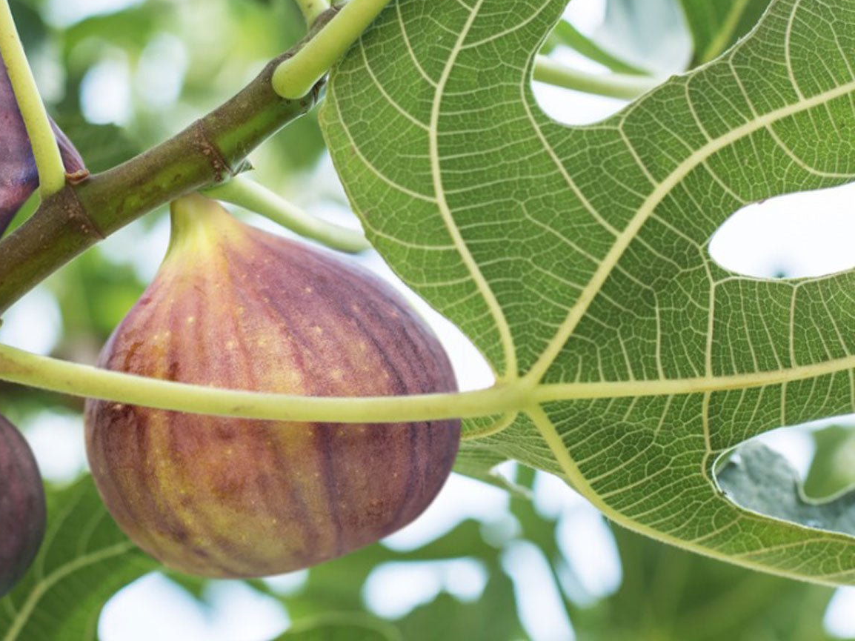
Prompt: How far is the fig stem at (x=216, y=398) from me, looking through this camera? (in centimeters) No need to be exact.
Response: By my estimate, the fig stem at (x=216, y=398) is 26cm from the camera.

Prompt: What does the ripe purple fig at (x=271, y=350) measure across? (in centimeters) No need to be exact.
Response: The true width of the ripe purple fig at (x=271, y=350) is 5cm.

